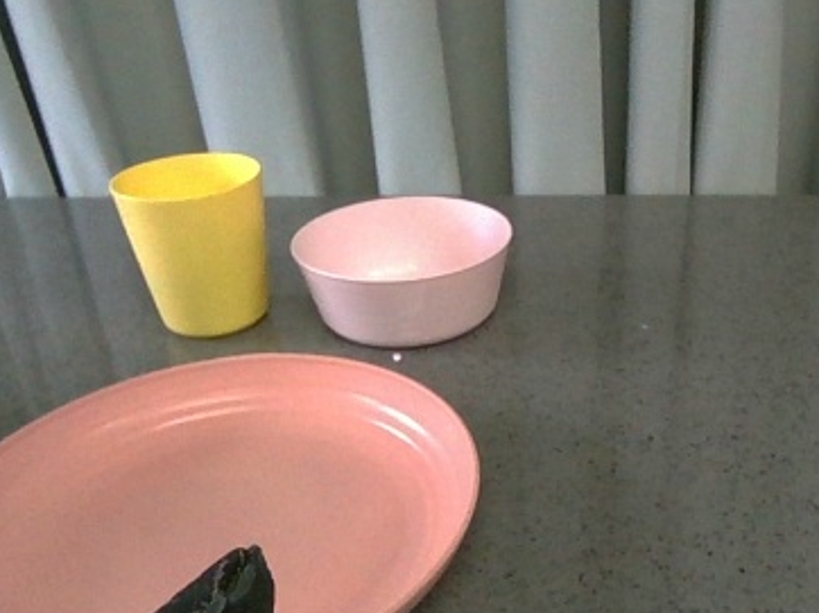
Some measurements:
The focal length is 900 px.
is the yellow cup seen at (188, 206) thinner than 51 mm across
no
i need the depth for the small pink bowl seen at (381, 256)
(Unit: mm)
559 mm or so.
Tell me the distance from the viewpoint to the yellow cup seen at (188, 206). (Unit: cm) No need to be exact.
Roughly 45 cm from the viewpoint.
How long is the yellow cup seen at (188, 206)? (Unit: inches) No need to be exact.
Approximately 4 in.
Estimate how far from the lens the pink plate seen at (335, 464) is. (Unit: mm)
Maybe 383 mm.
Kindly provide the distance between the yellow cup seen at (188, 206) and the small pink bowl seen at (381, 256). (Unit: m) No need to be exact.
Just about 0.14 m.
